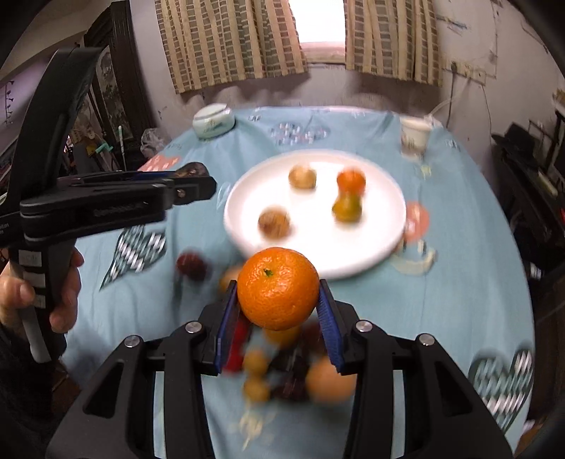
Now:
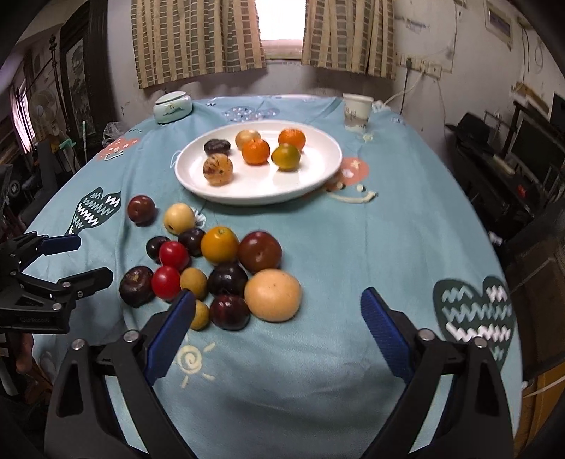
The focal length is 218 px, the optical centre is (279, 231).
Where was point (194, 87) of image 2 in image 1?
[234, 92]
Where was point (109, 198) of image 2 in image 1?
[153, 237]
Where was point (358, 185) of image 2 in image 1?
[419, 241]
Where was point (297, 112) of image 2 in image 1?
[349, 132]
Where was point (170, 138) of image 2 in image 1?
[213, 160]
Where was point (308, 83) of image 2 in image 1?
[353, 89]
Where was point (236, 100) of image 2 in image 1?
[281, 113]
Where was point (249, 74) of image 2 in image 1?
[290, 79]
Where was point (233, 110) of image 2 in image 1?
[280, 127]
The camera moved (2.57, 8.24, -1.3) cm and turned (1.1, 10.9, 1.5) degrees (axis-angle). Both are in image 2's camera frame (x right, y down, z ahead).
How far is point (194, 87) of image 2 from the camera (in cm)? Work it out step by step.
Match in image 1: (234, 92)
Lens distortion: too large to triangulate
Depth ≈ 106.9 cm
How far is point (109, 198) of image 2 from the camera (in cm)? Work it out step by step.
Match in image 1: (153, 237)
Lens distortion: too large to triangulate
Depth ≈ 30.0 cm
